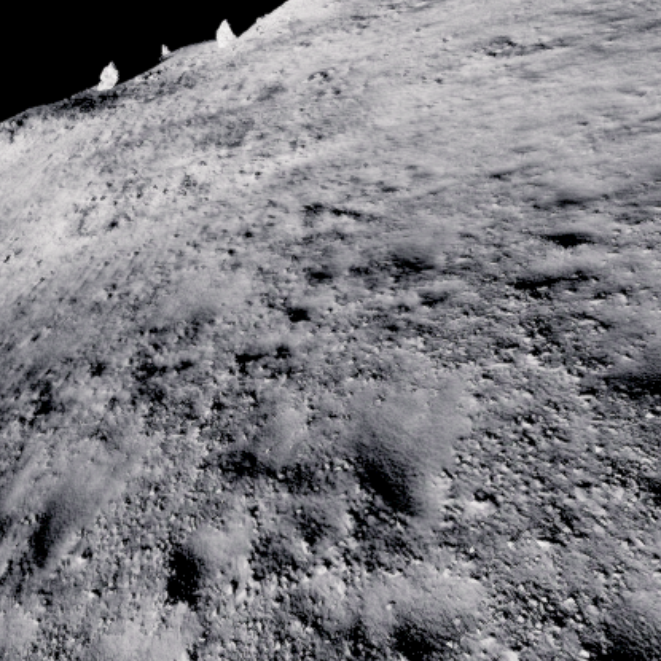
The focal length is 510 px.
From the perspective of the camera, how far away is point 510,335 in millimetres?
5521

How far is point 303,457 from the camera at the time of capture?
17.8ft

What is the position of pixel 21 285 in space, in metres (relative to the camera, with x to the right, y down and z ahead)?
(-10.56, -1.66, 18.21)

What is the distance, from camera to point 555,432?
4.29 metres

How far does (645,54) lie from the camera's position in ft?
35.5

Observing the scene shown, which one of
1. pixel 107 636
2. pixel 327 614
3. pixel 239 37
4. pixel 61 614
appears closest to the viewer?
pixel 327 614

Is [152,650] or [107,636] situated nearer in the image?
[152,650]

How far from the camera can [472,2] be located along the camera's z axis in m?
23.0

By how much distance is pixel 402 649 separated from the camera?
3553 millimetres

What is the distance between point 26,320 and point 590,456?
14998 mm

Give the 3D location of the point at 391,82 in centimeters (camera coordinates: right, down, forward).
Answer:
(237, -968, 1864)

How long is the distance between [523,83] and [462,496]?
1265cm

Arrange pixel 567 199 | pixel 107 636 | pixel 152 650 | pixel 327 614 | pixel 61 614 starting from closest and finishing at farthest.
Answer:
1. pixel 327 614
2. pixel 152 650
3. pixel 107 636
4. pixel 61 614
5. pixel 567 199

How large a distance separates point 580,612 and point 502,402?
1899 mm

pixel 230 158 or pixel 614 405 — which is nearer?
pixel 614 405

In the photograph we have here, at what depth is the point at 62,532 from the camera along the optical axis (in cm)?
620

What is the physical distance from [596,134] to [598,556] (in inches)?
324

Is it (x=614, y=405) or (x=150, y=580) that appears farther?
(x=150, y=580)

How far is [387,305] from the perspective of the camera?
7.19 m

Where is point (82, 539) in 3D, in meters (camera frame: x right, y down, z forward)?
(-2.63, 2.18, 5.96)

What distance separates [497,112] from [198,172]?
1296 cm

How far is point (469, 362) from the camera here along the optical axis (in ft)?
17.9

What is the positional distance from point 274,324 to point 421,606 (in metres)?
5.16
